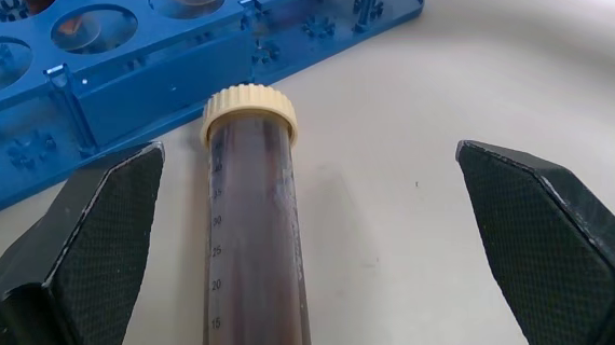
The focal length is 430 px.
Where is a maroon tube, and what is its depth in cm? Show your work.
Location: (256, 235)
Endpoints: (209, 230), (298, 230)
Apparent size = 298 - 209 = 89 px
True size ≈ 2.6 cm
Depth = focal length × true size / apparent size = 430 × 2.6 / 89 = 12.6 cm
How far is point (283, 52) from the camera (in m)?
0.205
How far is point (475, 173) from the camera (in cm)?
9.4
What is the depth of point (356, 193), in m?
0.157
